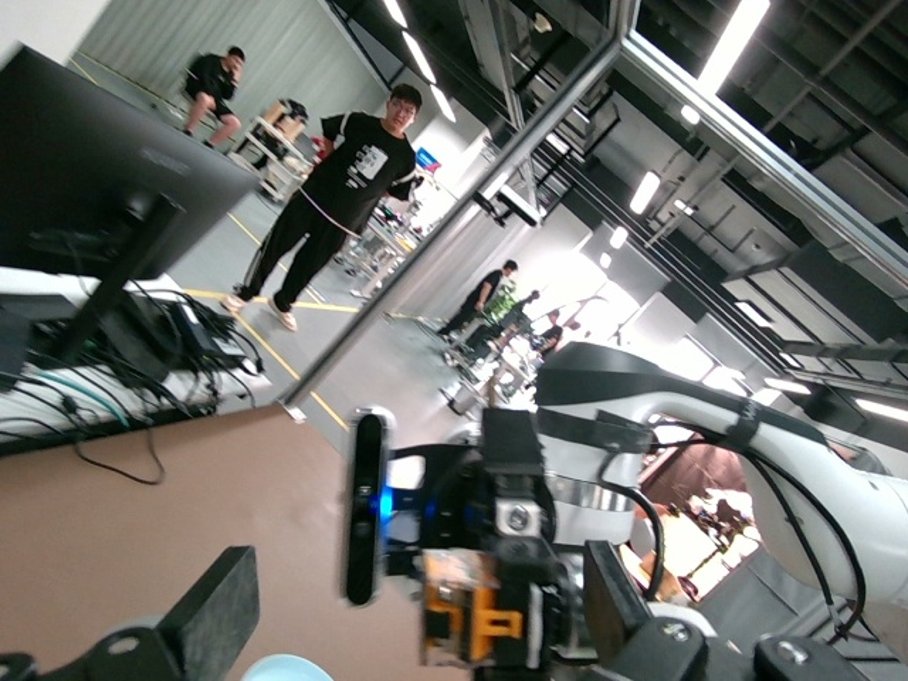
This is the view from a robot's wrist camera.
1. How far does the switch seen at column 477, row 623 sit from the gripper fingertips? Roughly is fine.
roughly 0.07 metres
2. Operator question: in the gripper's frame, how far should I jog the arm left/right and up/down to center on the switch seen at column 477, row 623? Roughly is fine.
right: 0.02 metres and down: 0.05 metres
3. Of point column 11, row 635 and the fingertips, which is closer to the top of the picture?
the fingertips
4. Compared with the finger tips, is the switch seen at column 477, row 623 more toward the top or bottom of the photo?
bottom
